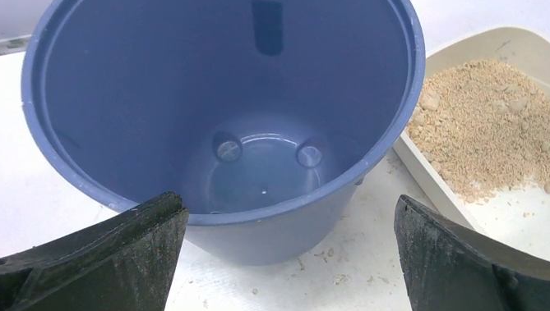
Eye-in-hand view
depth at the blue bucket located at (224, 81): 420 millimetres
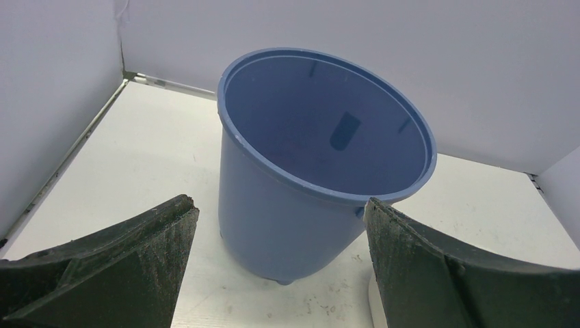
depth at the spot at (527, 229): 693 millimetres
